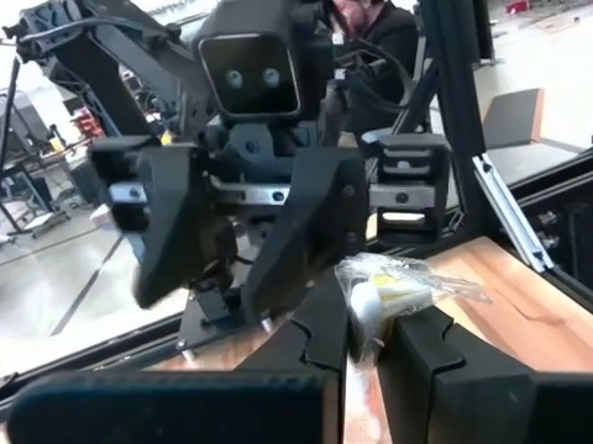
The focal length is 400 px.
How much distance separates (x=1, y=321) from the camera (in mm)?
3136

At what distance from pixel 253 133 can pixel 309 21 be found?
5.7 centimetres

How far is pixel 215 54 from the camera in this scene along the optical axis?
177 mm

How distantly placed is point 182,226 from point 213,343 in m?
0.39

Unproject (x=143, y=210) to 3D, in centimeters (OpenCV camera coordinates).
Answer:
(-8.7, -0.7, 23.4)

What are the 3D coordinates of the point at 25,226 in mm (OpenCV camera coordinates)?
(-3066, 50, 4705)

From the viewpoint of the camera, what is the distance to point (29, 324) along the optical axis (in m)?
2.89

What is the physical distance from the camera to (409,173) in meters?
0.19

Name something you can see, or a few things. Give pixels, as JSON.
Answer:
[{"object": "clear-wrapped toothbrush", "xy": [384, 286]}]

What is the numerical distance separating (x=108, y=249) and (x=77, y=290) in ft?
2.15

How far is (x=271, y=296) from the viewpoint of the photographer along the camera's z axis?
14.4 centimetres

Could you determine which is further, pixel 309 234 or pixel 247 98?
pixel 247 98

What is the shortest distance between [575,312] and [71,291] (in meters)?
3.48

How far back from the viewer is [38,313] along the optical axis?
9.861 ft

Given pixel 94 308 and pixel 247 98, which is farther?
pixel 94 308

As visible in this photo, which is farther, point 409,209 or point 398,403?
point 409,209

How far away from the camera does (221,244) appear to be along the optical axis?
214 mm

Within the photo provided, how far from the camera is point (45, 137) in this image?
4.59m
